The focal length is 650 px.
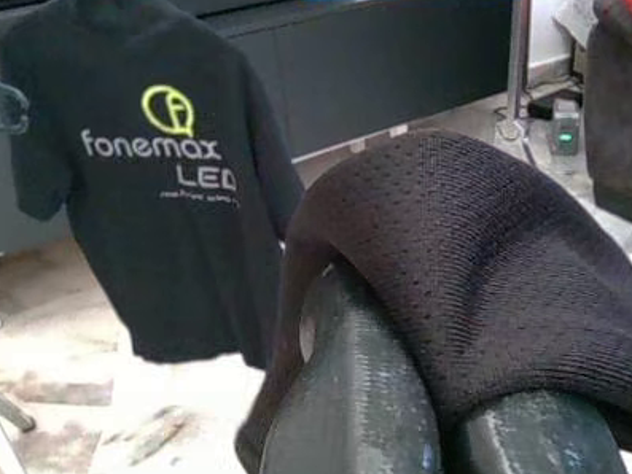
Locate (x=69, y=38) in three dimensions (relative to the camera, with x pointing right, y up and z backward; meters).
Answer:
(-0.279, 0.226, -0.756)

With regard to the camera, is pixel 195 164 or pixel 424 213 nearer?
pixel 424 213

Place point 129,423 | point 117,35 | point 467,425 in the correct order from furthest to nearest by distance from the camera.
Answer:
point 129,423 → point 117,35 → point 467,425

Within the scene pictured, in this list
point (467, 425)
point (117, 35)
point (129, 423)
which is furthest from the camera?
point (129, 423)

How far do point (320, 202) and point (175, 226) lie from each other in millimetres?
820

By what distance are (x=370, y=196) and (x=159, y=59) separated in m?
0.72

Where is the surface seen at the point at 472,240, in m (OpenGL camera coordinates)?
(0.018, 0.000, -0.072)

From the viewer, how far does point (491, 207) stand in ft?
0.24

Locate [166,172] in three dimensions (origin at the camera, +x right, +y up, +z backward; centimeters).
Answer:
(-18.6, 8.1, -82.6)

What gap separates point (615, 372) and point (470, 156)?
2.9cm

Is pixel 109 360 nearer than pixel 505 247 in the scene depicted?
No

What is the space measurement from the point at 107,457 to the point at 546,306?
110.7cm

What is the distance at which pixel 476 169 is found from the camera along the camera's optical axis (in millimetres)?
73

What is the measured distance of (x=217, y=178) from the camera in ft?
2.69

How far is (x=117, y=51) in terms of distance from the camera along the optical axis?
75.1 centimetres

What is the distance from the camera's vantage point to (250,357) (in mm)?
984

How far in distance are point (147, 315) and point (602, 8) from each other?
3.527 ft

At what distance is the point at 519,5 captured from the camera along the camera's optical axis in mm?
1138

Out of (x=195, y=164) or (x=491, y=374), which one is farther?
(x=195, y=164)

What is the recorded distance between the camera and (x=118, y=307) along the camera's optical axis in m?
0.98

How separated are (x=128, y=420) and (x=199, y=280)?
0.34m

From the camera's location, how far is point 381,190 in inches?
3.03

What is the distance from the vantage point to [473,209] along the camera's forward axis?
0.241 ft
